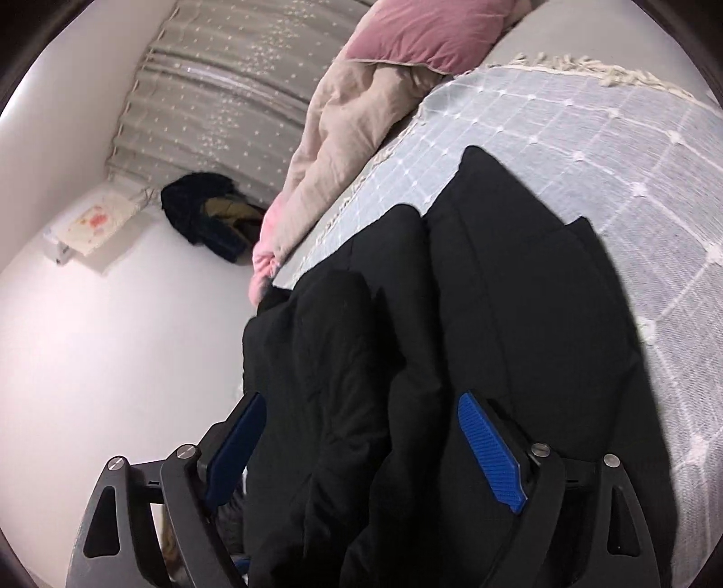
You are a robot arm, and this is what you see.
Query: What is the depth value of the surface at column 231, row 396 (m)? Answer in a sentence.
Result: As far as I can tell, the surface at column 231, row 396 is 1.452m from the camera.
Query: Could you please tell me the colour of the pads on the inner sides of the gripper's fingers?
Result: Blue
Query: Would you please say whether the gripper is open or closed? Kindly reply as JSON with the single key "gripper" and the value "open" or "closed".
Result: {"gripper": "open"}
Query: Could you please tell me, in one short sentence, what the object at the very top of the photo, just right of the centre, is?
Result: It is a pink pillow.
